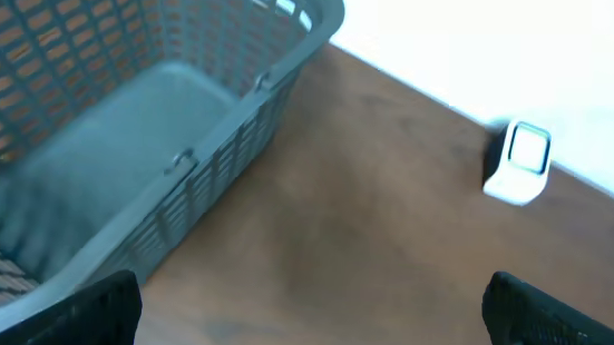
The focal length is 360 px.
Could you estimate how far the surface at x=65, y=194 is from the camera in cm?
Maybe 46.6 cm.
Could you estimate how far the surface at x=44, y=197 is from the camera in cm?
Maybe 45.8 cm.
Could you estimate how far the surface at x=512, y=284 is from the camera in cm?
Maybe 8.2 cm.
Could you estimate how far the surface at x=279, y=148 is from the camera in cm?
Maybe 59.5 cm.
